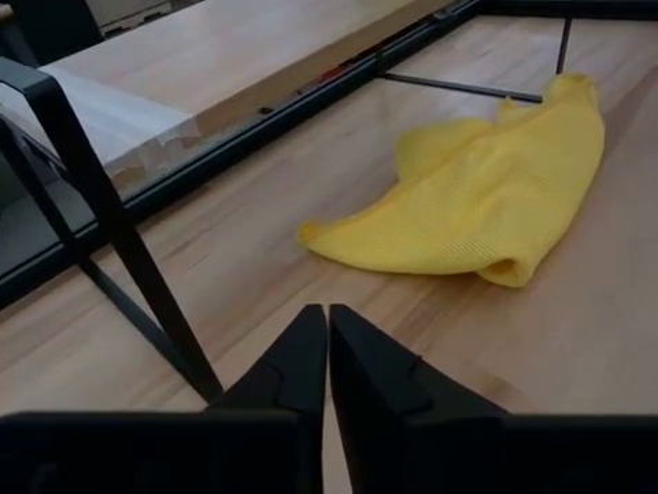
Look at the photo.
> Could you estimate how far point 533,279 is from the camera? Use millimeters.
277mm
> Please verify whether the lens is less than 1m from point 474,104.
Yep
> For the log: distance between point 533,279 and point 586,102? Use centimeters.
16.8cm
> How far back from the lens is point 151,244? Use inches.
14.2in
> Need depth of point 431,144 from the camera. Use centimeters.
35.0cm
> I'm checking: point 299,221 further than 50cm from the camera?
Nope
